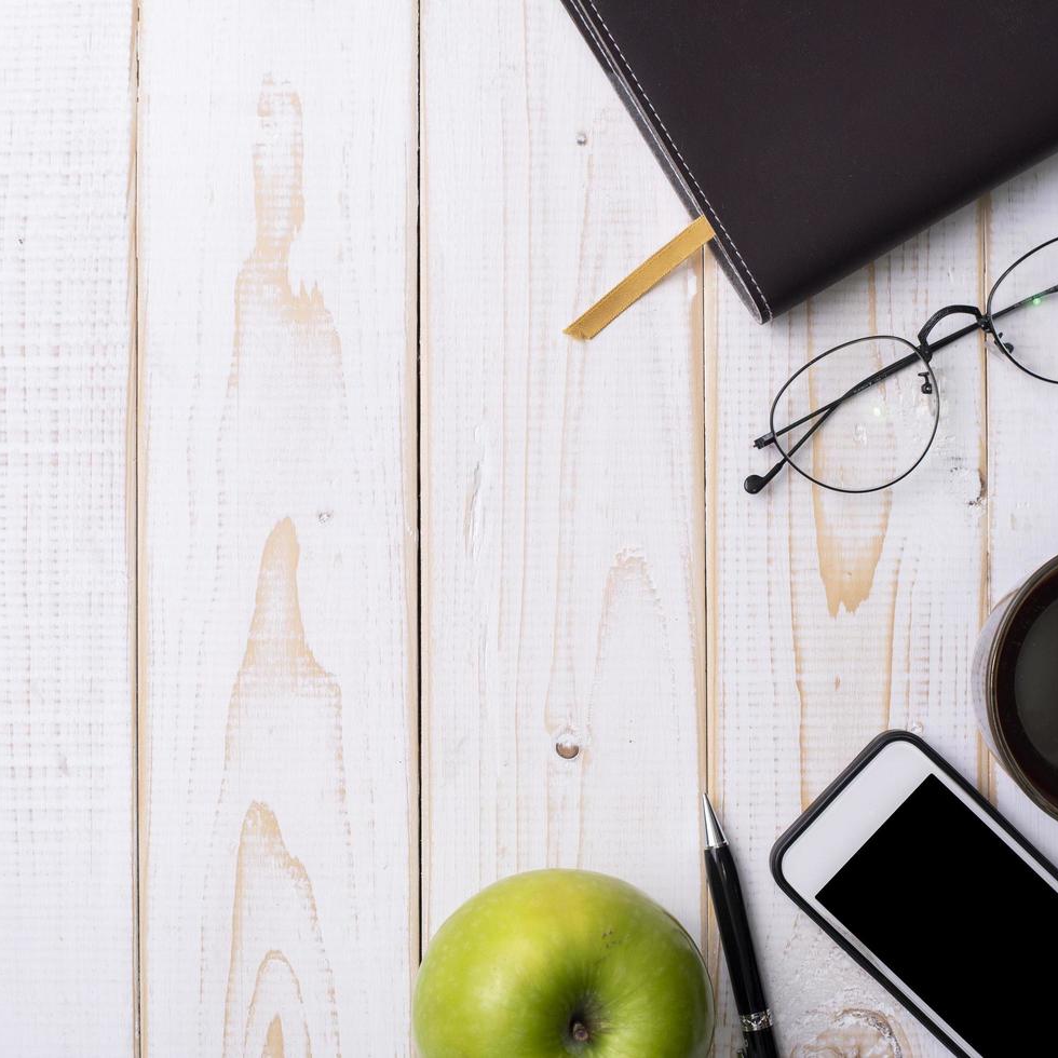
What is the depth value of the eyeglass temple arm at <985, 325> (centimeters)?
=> About 43.6 cm from the camera.
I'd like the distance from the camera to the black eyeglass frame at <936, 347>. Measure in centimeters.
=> Close to 43.8 cm.
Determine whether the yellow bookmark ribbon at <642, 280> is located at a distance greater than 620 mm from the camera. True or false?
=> False
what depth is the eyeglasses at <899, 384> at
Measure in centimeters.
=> It's about 44.0 cm away.
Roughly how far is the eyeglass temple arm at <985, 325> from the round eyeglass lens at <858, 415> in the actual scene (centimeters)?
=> 4.5 cm
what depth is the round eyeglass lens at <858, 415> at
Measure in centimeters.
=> Roughly 44.0 cm from the viewpoint.
